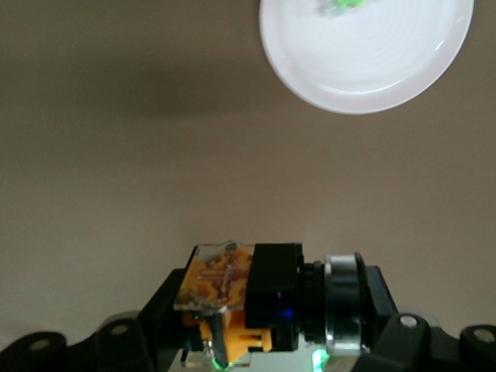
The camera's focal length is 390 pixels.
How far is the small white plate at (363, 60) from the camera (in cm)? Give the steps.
Real span ~ 18.4 cm
Edges: (260, 6), (472, 6)
Span in pixels = 472 - 260 = 212 px
Distance = focal length * real span / span in pixels = 390 * 18.4 / 212 = 33.8 cm
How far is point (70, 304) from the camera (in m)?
0.56
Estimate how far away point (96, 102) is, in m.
0.39
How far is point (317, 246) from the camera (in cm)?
51.4
